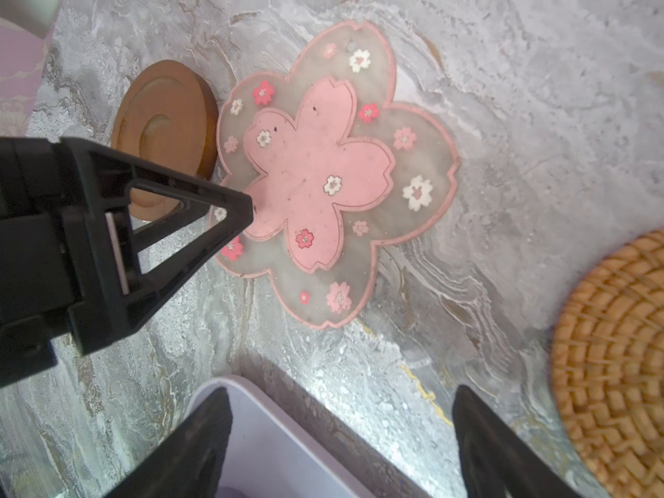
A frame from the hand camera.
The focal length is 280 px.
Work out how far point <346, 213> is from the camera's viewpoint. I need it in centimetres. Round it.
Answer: 15cm
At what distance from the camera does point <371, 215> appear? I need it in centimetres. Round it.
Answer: 14cm
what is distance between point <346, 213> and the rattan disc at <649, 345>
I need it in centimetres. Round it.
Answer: 13cm
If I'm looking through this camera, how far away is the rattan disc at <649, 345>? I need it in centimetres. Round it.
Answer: 10cm
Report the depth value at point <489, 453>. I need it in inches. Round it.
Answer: 3in
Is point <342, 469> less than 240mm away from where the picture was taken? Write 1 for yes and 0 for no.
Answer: 1
